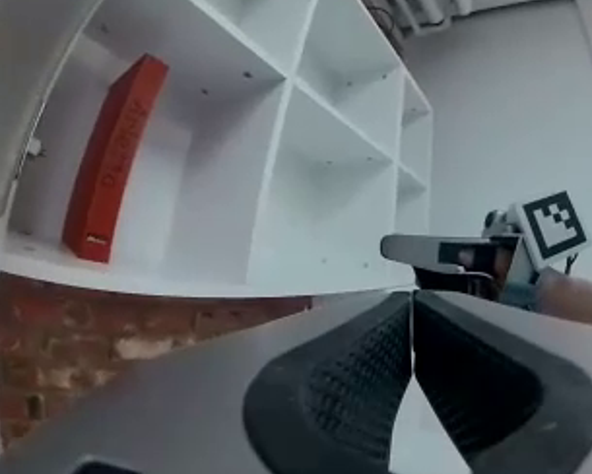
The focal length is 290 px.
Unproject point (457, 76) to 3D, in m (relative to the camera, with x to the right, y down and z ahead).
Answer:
(0.744, -0.765, 1.116)

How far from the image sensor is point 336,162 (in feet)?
2.57

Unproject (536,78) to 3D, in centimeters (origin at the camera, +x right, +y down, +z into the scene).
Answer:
(101.6, -66.2, 84.7)

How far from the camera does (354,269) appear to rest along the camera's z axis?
0.76m

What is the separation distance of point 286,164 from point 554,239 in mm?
650

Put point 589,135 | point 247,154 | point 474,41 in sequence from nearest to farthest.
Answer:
point 247,154
point 589,135
point 474,41

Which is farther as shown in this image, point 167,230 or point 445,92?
point 445,92

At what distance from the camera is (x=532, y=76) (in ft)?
2.82

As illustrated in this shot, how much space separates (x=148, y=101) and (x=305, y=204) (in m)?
0.52

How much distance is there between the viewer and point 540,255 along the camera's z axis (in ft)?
0.61

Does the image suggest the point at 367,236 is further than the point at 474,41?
No

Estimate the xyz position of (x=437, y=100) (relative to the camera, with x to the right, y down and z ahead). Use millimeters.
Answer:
(654, -650, 1183)

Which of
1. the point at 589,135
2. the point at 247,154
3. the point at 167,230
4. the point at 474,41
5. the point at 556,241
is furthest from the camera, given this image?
the point at 474,41

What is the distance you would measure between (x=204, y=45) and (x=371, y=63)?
21.43 inches

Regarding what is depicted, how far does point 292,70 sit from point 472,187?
0.98 metres

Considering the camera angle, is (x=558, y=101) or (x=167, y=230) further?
(x=558, y=101)

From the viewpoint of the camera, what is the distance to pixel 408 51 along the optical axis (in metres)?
1.31

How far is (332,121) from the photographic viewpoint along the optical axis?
0.54 metres

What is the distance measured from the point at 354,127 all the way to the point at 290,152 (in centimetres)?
23.9

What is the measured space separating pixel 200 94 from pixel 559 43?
1475 millimetres

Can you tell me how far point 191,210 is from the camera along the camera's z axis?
52.7cm

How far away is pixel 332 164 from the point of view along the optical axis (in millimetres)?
800

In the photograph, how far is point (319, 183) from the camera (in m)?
0.84
